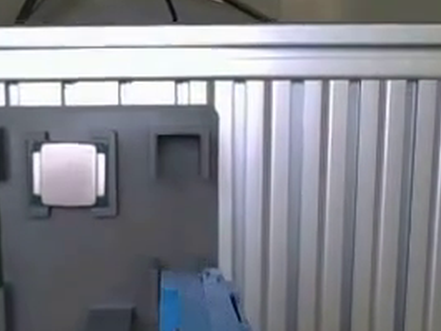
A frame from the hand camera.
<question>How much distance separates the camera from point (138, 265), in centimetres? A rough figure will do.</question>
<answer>It's about 46 centimetres away.</answer>
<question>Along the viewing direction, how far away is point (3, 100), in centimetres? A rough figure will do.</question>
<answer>I'd estimate 45 centimetres.</answer>
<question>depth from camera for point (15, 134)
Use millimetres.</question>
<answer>It's about 441 millimetres away.</answer>
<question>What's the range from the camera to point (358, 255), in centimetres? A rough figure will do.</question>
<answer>About 48 centimetres.</answer>
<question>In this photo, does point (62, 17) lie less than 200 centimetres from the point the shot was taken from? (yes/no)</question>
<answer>yes</answer>
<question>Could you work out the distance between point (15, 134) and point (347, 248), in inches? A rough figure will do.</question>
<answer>~10 inches</answer>
